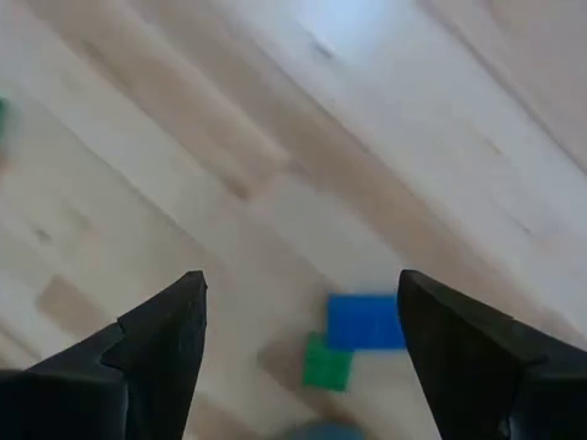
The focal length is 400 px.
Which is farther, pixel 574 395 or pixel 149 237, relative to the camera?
pixel 149 237

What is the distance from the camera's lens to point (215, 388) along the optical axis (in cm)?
29.7

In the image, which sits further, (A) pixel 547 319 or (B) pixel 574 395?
(A) pixel 547 319

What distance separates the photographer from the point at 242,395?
0.297 m

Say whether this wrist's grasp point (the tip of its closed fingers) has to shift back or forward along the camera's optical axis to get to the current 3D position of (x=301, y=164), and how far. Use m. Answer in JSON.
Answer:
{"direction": "forward", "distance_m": 0.146}

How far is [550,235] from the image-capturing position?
0.259m

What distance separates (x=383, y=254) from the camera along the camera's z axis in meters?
0.267

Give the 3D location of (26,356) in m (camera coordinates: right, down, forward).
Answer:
(-0.215, 0.110, 0.299)

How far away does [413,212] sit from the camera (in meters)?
0.259

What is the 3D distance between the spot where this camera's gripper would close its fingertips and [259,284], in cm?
17.0

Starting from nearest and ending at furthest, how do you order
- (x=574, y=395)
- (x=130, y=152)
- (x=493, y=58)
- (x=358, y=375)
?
(x=574, y=395) < (x=493, y=58) < (x=130, y=152) < (x=358, y=375)

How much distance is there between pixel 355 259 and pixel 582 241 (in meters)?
0.140

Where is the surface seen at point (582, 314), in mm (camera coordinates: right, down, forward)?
(188, 62, 271)

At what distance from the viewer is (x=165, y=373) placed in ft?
0.243

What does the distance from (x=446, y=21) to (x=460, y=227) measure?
0.123 metres

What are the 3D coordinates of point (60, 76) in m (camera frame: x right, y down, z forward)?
(-0.153, -0.094, 0.247)

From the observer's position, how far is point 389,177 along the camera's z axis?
0.837 ft

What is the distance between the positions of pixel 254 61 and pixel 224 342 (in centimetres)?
19.5

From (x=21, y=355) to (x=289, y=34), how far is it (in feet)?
1.030

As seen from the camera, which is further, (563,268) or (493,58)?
(563,268)

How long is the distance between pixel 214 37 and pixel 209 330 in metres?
0.199

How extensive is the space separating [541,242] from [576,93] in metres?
0.090

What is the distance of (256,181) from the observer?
259 mm

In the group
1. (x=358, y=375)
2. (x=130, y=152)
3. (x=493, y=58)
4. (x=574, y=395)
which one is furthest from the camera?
(x=358, y=375)

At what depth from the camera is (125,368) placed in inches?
2.29

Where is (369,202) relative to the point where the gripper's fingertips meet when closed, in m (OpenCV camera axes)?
(0.047, -0.031, 0.150)

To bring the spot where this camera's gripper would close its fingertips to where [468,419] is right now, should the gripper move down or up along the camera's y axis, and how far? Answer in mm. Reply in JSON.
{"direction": "down", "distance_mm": 18}
